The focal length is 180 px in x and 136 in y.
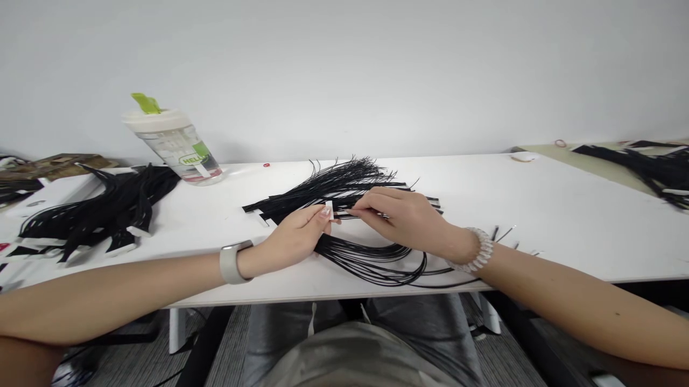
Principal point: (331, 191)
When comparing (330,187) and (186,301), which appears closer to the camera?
(186,301)

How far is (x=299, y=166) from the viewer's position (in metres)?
0.467

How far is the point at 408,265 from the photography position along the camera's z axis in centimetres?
22.1

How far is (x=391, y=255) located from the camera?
8.79 inches

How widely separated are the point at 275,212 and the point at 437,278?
0.252 meters

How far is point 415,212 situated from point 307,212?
0.119m

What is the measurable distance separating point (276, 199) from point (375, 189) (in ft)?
0.647

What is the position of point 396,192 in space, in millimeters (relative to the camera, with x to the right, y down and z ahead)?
(68, 1, 186)

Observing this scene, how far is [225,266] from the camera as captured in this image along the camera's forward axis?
6.91 inches

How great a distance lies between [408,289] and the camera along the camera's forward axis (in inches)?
7.65

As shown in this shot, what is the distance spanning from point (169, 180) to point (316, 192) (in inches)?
13.50

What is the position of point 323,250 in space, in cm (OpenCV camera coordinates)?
(-1.0, 9.2, 20.8)

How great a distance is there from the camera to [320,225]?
0.206m

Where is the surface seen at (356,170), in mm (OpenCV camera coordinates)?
(56, -66, 414)

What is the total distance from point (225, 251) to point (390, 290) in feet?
0.614

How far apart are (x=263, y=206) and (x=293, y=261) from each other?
16.2 centimetres

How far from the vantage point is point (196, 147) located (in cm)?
34.8

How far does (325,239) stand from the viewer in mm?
216

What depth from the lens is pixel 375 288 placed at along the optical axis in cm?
19.8
